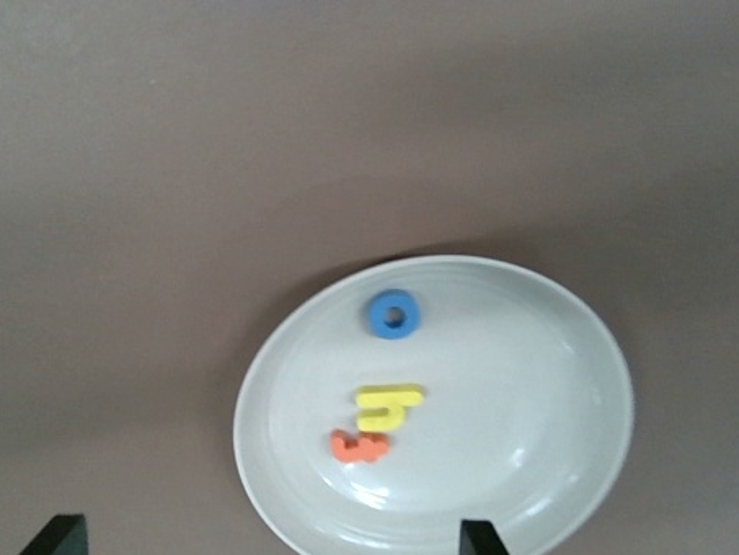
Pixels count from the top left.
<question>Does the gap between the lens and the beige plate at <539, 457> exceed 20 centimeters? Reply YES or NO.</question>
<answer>YES</answer>
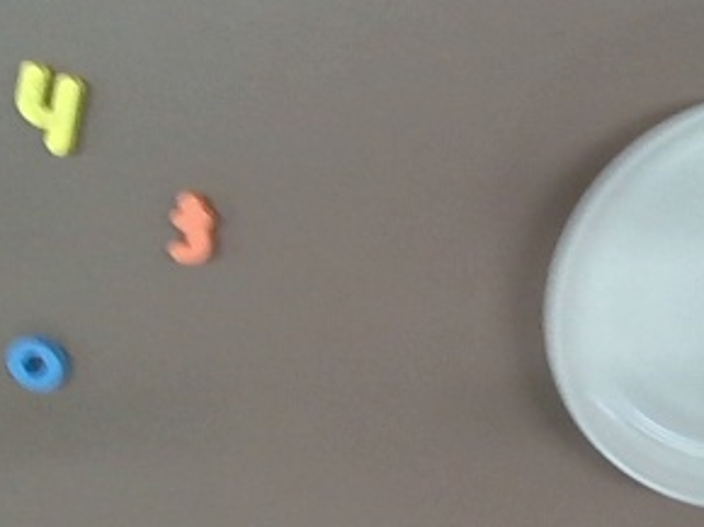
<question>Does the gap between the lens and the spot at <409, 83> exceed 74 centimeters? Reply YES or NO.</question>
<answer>NO</answer>
